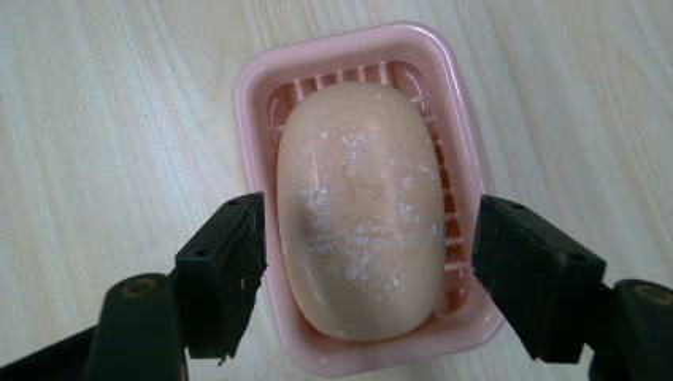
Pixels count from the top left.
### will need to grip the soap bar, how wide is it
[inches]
2.2 inches

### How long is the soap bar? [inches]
3.5 inches

